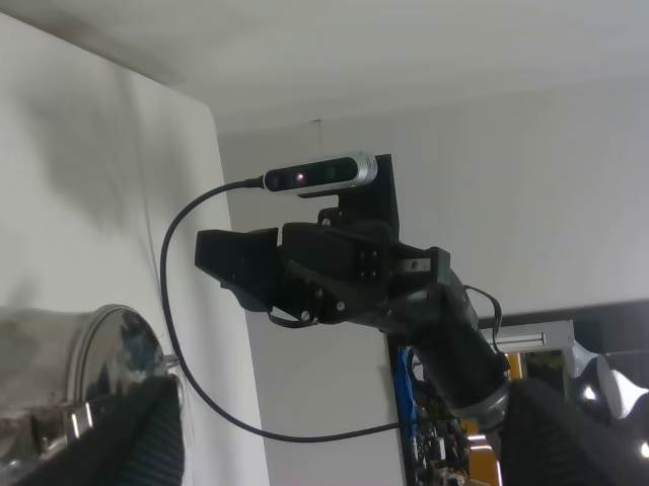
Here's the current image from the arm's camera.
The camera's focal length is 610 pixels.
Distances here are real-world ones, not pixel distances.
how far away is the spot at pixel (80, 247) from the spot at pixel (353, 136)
About 0.535 m.
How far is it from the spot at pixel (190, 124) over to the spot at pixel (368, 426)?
I get 0.512 m.
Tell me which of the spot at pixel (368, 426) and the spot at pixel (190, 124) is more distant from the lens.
The spot at pixel (368, 426) is further.
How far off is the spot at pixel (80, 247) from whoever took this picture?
0.426 m from the camera.
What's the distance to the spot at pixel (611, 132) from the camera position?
0.856 m from the camera.
